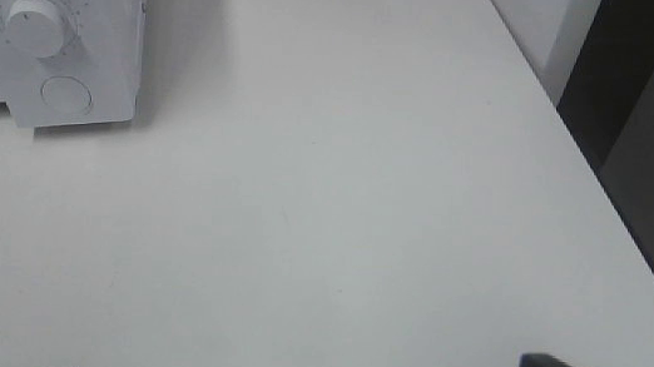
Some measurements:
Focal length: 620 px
Question: To move the dial at pixel x=39, y=28 off the picture by the shortest route, should it be slid right or left?
Answer: Left

Question: After exchanging the two side halves of this picture, would the left half contain the dial at pixel x=39, y=28?
Answer: No

Question: To drag a selection box from the center of the round button at pixel x=64, y=93 to the center of the dial at pixel x=39, y=28 in top-origin pixel coordinates, would the y displacement be positive or negative?
Answer: Negative

